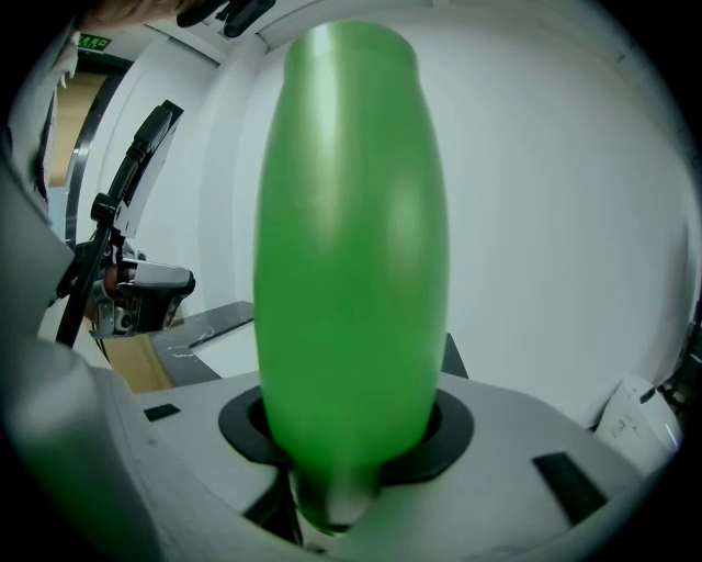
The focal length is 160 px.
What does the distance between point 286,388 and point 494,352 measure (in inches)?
26.89

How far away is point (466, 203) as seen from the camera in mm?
413

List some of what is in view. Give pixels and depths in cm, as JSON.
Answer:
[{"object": "bottle", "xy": [351, 253], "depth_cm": 4.1}]

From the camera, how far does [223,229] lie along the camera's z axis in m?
0.707

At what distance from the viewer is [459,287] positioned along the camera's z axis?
0.458 metres

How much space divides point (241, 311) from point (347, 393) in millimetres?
805

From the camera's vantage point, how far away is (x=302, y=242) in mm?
42

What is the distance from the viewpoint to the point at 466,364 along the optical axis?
0.474 m

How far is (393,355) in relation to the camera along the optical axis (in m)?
0.043

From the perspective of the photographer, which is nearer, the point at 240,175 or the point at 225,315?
the point at 225,315

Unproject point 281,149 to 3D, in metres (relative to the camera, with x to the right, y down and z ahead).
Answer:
(-0.023, -0.044, 0.045)

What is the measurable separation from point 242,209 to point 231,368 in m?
0.741

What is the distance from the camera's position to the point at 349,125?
0.130 ft

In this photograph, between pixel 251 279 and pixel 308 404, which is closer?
pixel 308 404

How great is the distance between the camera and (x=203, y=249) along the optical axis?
625 millimetres

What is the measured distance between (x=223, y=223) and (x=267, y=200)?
934mm

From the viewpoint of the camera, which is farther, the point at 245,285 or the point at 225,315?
the point at 245,285

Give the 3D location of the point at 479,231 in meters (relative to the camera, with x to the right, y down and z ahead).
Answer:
(0.393, -0.146, 0.411)
